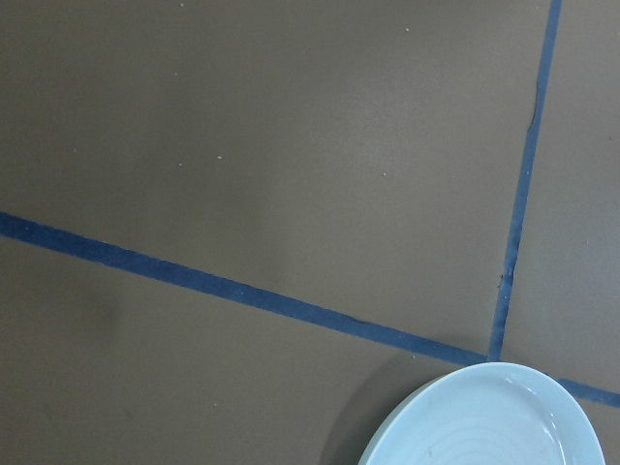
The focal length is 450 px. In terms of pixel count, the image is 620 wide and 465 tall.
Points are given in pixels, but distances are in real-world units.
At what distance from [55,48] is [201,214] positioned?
100mm

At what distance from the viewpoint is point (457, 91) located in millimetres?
287

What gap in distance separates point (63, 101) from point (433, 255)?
0.211 meters

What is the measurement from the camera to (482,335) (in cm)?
27.9

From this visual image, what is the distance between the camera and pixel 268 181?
23.8cm

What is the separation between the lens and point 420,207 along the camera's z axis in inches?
10.65

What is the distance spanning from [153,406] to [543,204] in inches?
10.63

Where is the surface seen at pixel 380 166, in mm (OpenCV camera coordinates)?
(41, -40, 263)

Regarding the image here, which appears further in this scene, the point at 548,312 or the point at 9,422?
the point at 548,312

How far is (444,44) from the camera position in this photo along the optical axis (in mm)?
286

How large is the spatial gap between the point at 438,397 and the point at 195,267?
153 millimetres

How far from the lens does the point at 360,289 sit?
0.252m

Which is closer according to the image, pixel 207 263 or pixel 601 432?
pixel 207 263

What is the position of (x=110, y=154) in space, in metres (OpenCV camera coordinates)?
(-0.094, -0.038, 0.211)

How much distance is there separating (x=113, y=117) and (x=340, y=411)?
0.188m

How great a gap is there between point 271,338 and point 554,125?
24.6 centimetres

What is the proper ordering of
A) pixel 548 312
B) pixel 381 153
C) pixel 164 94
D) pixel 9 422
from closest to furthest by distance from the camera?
pixel 9 422, pixel 164 94, pixel 381 153, pixel 548 312

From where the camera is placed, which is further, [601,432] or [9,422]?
[601,432]

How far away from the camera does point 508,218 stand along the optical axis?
0.294m

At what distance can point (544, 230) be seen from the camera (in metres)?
0.305

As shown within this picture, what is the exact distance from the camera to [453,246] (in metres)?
0.277

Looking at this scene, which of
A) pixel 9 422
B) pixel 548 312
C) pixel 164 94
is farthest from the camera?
pixel 548 312

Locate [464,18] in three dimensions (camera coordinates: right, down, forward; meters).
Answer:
(0.101, -0.141, 0.294)
